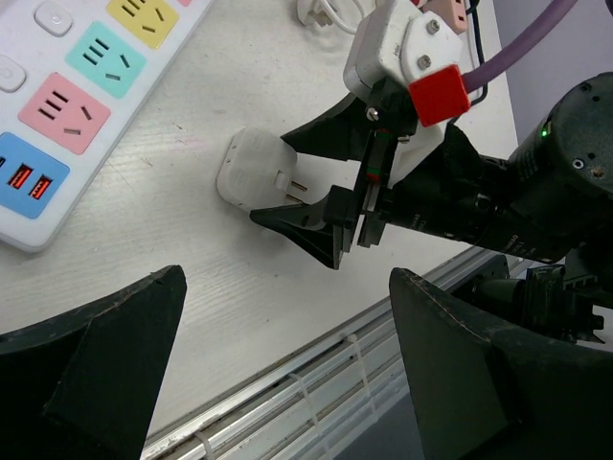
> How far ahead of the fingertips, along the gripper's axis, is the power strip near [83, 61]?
12.7 centimeters.
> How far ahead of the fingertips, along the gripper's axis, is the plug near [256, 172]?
13.9 centimeters.
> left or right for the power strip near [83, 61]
Left.
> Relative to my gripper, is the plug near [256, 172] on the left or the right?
Left.
